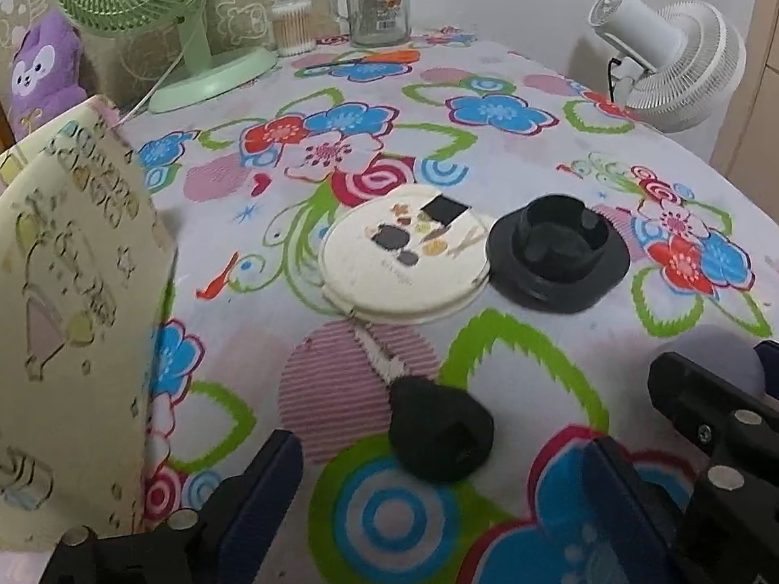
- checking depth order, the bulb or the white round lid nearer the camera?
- The bulb
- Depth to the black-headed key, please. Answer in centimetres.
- 12.2 centimetres
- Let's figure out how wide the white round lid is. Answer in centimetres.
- 7.0 centimetres
